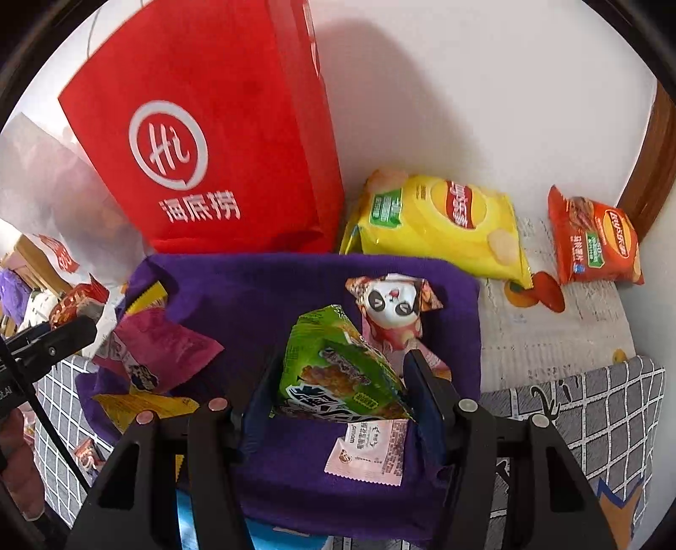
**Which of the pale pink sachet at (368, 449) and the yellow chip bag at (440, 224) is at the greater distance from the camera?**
The yellow chip bag

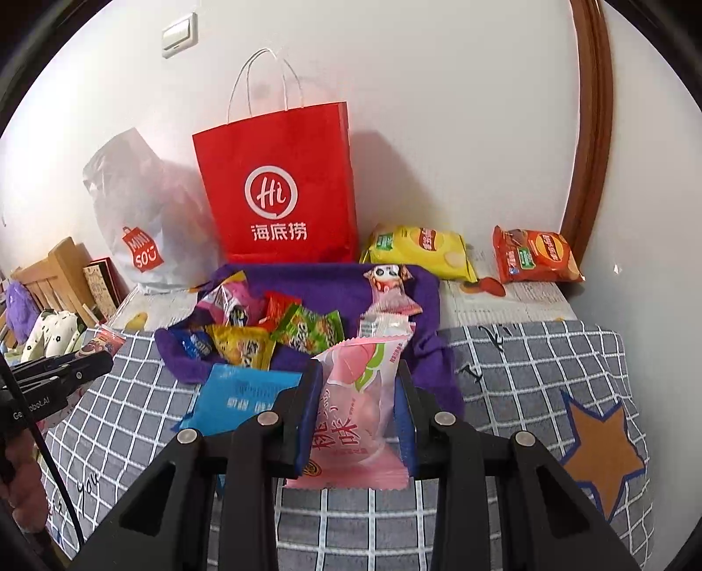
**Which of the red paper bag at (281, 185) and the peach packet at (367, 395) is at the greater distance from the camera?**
The red paper bag

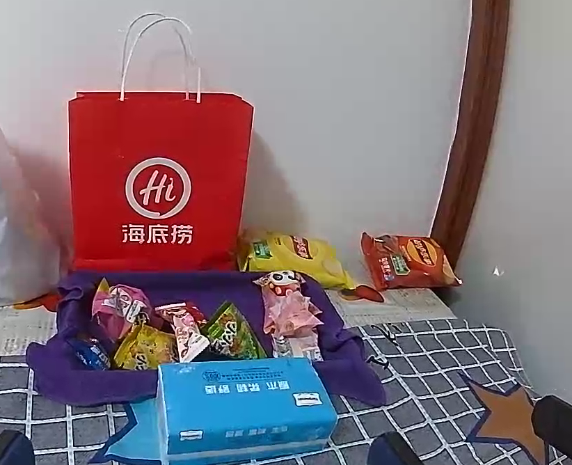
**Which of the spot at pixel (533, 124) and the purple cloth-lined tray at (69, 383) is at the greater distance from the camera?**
The spot at pixel (533, 124)

